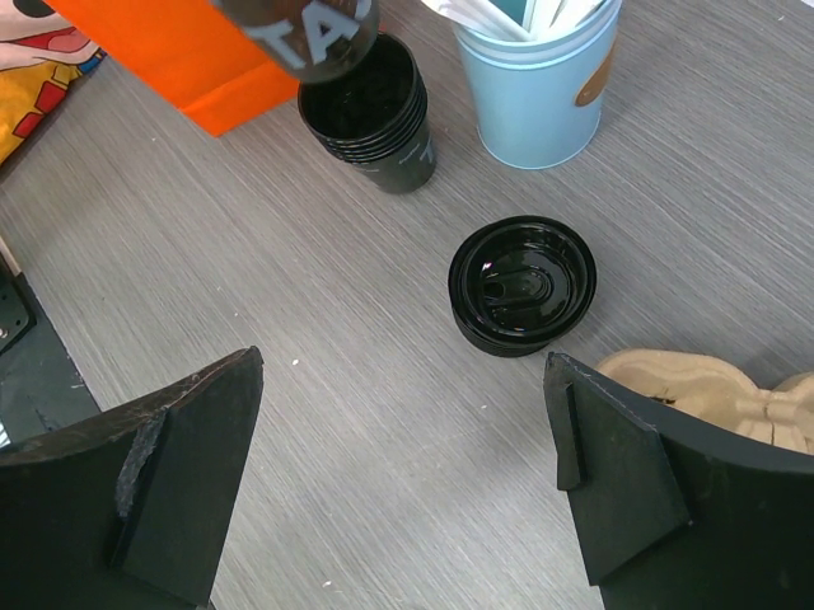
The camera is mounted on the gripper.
Operator: If x runs from the photo's left edge rightward, is the black cup at (365, 115)'s x minus the blue cup at (538, 95)'s x negative?
Robot: yes
Operator: If the blue cup at (538, 95) were removed, would the number of items to the left of the gripper, from the camera's view, go down?
Robot: no
